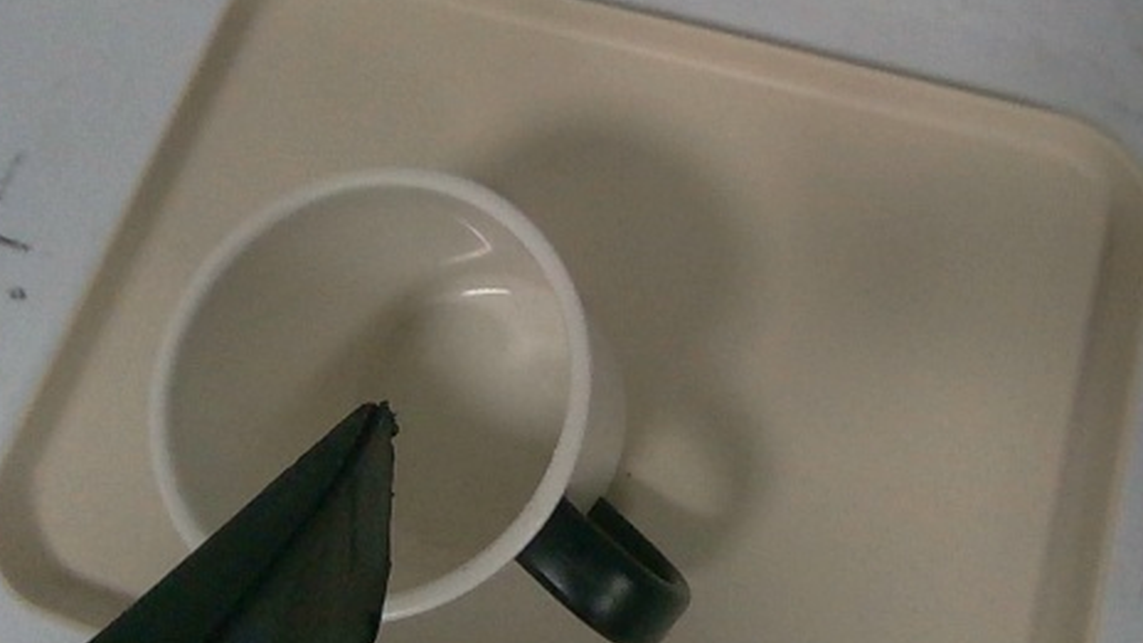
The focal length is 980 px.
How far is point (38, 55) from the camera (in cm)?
34.1
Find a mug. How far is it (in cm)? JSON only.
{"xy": [402, 289], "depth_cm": 29.4}
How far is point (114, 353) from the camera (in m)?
0.296
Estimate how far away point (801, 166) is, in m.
0.302
